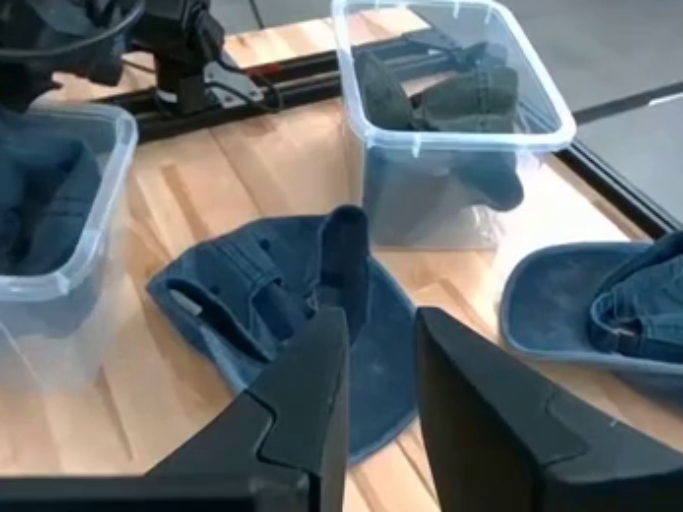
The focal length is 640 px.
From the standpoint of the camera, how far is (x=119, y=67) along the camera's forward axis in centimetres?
48.1

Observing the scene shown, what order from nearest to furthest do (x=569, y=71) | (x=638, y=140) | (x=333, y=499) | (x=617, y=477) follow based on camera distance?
(x=617, y=477), (x=333, y=499), (x=638, y=140), (x=569, y=71)

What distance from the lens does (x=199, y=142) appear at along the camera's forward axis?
69.8cm

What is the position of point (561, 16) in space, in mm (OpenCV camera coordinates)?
(996, -1084, 2861)

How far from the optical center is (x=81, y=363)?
1.510 ft

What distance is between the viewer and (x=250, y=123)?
732 millimetres

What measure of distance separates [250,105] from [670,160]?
1.917m

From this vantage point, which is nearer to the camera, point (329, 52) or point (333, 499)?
point (333, 499)

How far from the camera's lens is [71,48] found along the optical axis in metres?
0.394

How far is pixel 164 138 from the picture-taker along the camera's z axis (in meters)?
0.698

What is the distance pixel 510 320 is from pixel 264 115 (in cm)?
37.1

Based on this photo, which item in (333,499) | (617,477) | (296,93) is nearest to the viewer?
(617,477)

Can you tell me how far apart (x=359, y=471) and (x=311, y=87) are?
471mm

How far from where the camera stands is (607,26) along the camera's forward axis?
9.287 feet

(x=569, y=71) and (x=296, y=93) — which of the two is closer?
(x=296, y=93)

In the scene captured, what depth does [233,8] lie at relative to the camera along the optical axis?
2.672 metres

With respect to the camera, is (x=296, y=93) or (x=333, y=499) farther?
(x=296, y=93)

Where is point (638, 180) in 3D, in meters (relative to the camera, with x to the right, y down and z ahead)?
(0.973, -0.250, 2.098)

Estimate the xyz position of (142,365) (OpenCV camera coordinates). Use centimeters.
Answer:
(-15.6, 8.5, 50.3)

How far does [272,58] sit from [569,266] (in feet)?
1.525

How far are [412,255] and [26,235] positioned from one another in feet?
1.095

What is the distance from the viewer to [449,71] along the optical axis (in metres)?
0.835

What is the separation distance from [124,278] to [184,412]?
146 millimetres
